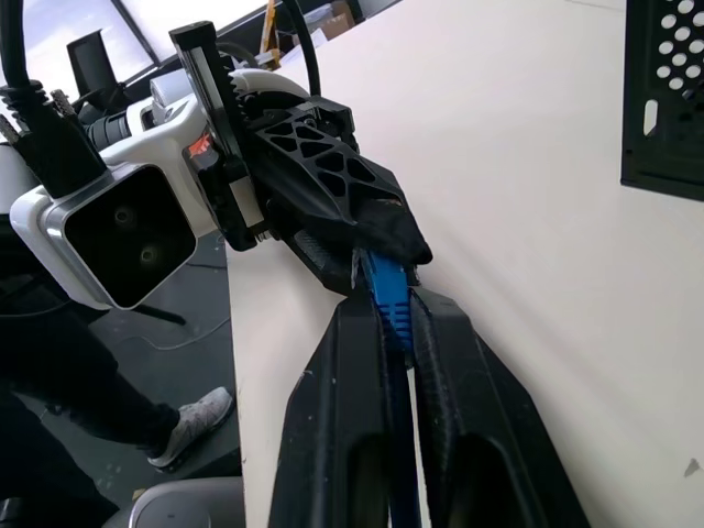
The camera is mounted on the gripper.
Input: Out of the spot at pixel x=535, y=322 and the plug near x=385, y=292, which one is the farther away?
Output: the spot at pixel x=535, y=322
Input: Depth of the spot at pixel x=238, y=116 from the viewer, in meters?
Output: about 0.14m
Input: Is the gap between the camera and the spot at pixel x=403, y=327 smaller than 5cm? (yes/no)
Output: no
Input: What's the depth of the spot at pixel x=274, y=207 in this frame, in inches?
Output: about 6in
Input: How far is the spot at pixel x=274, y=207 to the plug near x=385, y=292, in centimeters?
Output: about 7cm
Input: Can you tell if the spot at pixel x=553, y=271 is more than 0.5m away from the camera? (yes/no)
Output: no
